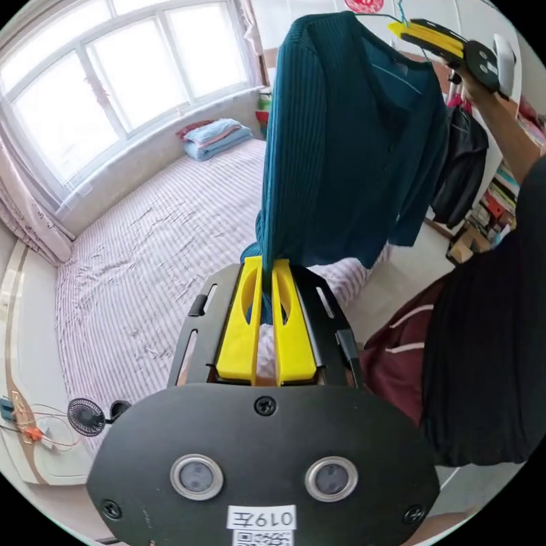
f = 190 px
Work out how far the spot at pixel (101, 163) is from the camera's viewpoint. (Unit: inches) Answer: about 54.9 inches
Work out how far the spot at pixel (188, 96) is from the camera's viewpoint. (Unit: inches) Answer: about 63.9 inches
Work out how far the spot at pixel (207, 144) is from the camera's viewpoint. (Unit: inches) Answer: about 63.8 inches
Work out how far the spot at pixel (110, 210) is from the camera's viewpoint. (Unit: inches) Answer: about 63.0 inches
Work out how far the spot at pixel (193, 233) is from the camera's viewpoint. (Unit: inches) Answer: about 48.4 inches
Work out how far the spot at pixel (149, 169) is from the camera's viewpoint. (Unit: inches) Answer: about 68.9 inches
